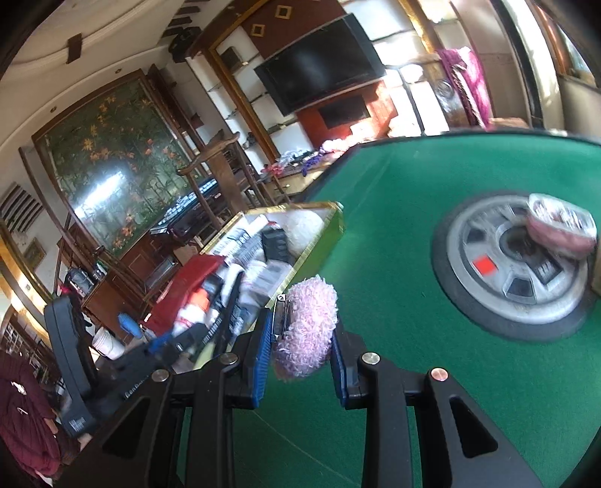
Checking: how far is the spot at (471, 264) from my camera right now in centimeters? roughly 19.2 centimetres
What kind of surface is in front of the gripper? It is a green tabletop with a dark edge and a round grey-and-black unit set into it.
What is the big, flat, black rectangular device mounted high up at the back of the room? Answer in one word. Television
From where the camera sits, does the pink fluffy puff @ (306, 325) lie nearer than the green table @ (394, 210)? yes
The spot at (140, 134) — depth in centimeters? roughly 226.2 centimetres
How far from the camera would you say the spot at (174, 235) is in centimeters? roughly 145.0 centimetres
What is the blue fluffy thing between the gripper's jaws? The fluffy thing between the gripper's jaws is pink, not blue.
